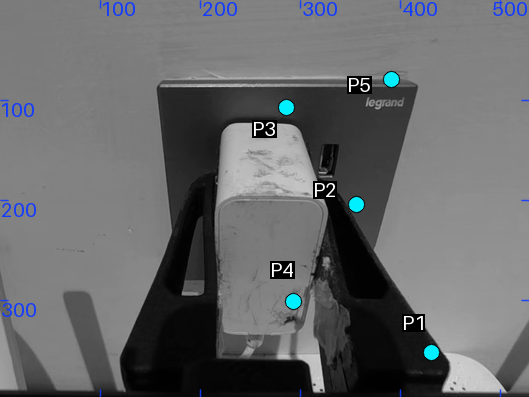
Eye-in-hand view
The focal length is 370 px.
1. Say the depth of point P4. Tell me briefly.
11.8 cm.
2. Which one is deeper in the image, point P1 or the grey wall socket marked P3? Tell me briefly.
It's the grey wall socket marked P3.
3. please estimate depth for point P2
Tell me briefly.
Looks like 14.6 cm.
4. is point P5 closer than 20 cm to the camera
Yes.
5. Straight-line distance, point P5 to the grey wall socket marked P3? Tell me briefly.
I'd say 3.9 cm.
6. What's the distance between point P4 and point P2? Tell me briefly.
Just about 4.9 cm.
